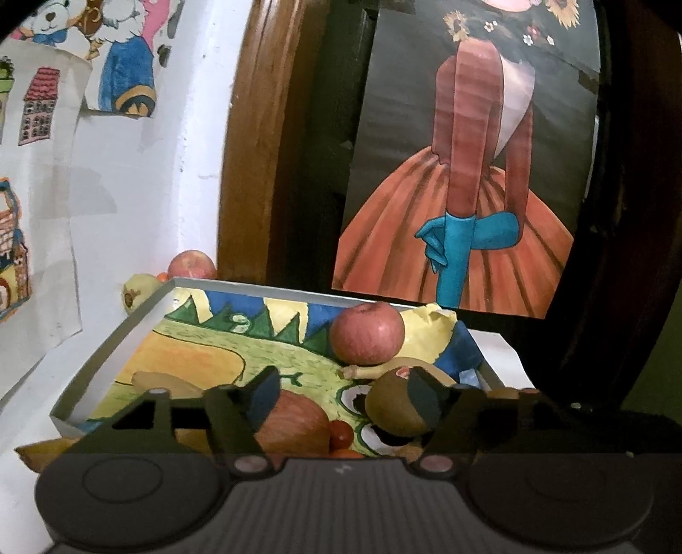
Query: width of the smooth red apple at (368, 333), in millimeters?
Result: 71 mm.
